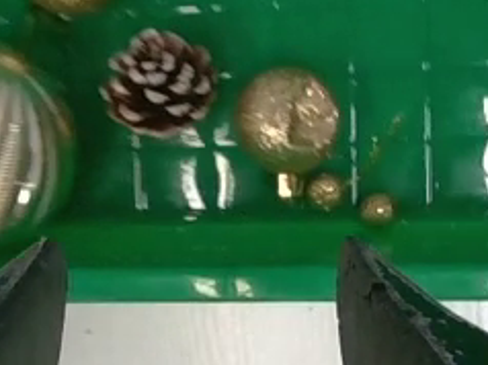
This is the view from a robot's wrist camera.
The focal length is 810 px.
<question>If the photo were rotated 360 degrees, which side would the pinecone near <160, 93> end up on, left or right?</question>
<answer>Left</answer>
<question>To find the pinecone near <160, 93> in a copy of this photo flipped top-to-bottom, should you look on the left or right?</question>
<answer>Left</answer>
